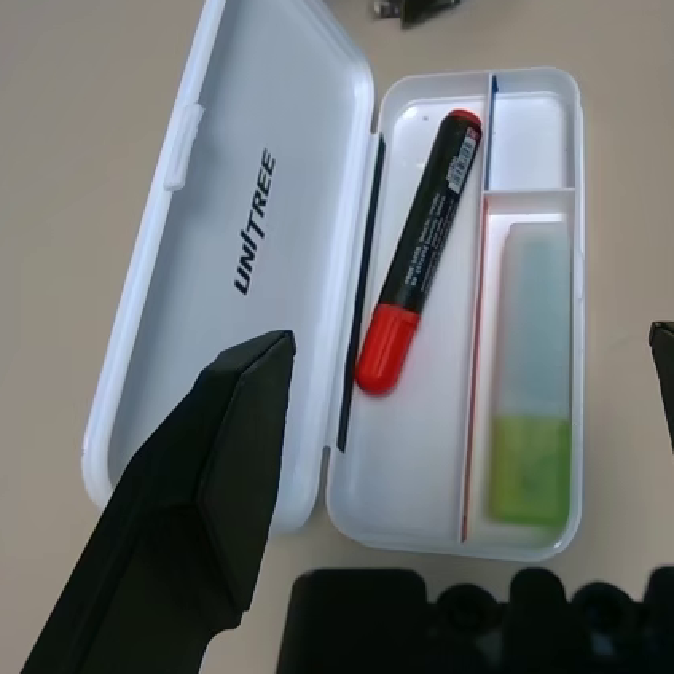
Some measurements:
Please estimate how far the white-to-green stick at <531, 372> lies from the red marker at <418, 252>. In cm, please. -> 6.3 cm.
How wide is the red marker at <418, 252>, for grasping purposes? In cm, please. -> 1.7 cm.
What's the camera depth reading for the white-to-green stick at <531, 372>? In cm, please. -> 22.7 cm.
